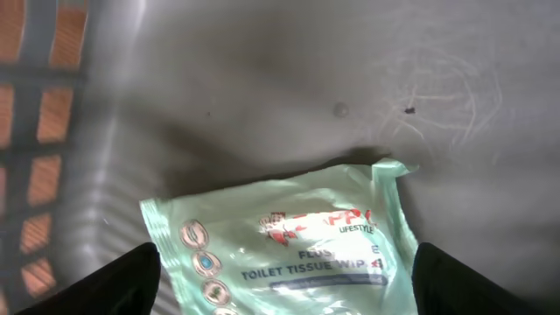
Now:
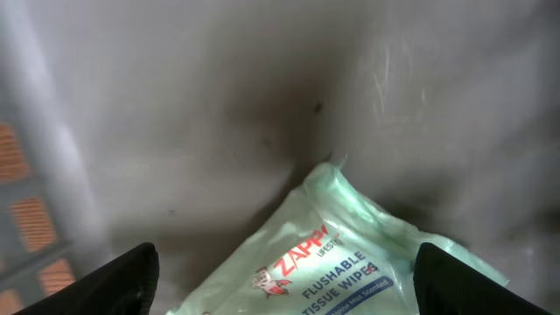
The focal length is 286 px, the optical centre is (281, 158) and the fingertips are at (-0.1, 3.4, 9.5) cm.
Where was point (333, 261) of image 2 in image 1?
[348, 241]
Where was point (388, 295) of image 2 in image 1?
[372, 289]
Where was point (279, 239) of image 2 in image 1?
[308, 197]
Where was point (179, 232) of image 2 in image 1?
[202, 135]
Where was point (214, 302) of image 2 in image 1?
[209, 216]
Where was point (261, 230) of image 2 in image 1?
[291, 180]
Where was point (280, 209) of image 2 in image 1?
[319, 173]
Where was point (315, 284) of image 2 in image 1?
[316, 251]
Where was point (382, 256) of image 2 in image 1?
[394, 260]
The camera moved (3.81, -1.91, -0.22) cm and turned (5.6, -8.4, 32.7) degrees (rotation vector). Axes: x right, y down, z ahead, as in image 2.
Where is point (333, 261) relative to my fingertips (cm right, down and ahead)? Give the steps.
Same point in image 1: (348, 241)
Lens distortion: small
Without the rotation = (348, 241) rotated by (-5.6, 8.4, -32.7) degrees = (441, 210)
Disparity in x = 441 − 333 = 108 px
Pixels from centre = 441 − 281 = 160 px
Depth = (focal length × move right − pixels from centre × move ahead) / disparity = (286 × 3.81 − 160 × (-0.22)) / 108 = (1089.66 − (-35.2)) / 108 = 1124.86 / 108 = 10.4 cm
Right of the camera = (x − centre x) × depth / focal length = (333 − 281) × 10.4 / 286 = 1.9 cm
Down from the camera = (y − centre y) × depth / focal length = (261 − 158) × 10.4 / 286 = 3.7 cm
Offset = (right, down, depth) − fingertips = (1.9, 3.7, 10.4) − (-0.1, 3.4, 9.5) = (2.0, 0.3, 0.9) cm
Between the fingers? maybe
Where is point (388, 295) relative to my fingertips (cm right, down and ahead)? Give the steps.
Same point in image 1: (372, 289)
Lens distortion: small
Without the rotation = (372, 289) rotated by (-5.6, 8.4, -32.7) degrees = (497, 242)
Disparity in x = 497 − 388 = 109 px
Pixels from centre = 497 − 281 = 216 px
Depth = (focal length × move right − pixels from centre × move ahead) / disparity = (286 × 3.81 − 216 × (-0.22)) / 109 = (1089.66 − (-47.52)) / 109 = 1137.18 / 109 = 10.4 cm
Right of the camera = (x − centre x) × depth / focal length = (388 − 281) × 10.4 / 286 = 3.9 cm
Down from the camera = (y − centre y) × depth / focal length = (295 − 158) × 10.4 / 286 = 5.0 cm
Offset = (right, down, depth) − fingertips = (3.9, 5.0, 10.4) − (-0.1, 3.4, 9.5) = (4.0, 1.6, 0.9) cm
Between the fingers? no
